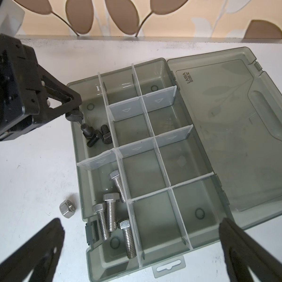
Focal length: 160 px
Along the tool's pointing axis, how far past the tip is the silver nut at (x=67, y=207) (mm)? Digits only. 114
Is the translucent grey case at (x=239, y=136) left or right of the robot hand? right
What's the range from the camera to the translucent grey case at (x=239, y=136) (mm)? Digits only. 297
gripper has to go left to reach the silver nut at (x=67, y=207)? Yes
